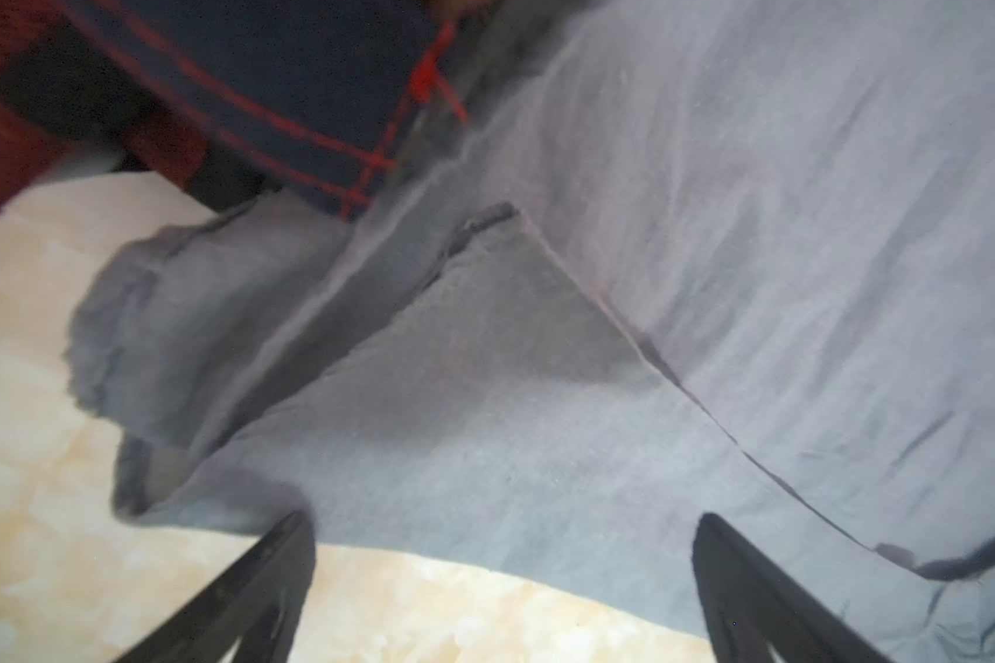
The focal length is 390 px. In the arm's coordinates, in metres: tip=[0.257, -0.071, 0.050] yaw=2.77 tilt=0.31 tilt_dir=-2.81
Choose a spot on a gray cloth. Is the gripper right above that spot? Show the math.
Gray cloth: at (780, 154)
Spot straight below the gripper: (470, 452)
Error right in the image ≈ 0.100 m
Error up in the image ≈ 0.086 m
Image right, in the arm's axes = (cos(yaw), sin(yaw)) = (cos(2.77), sin(2.77)) = (-0.932, 0.363)
Image up, in the arm's axes = (-sin(yaw), cos(yaw)) = (-0.363, -0.932)
Move = error right * image right + error up * image up = 0.100 * (-0.932, 0.363) + 0.086 * (-0.363, -0.932) = (-0.124, -0.044) m
New position = tip + move = (0.257, -0.071) + (-0.124, -0.044) = (0.133, -0.115) m
Distance to move = sqrt((-0.124)^2 + (-0.044)^2) = 0.132 m
Lined up (within 0.02 m)? 0.132 >= 0.02, so no
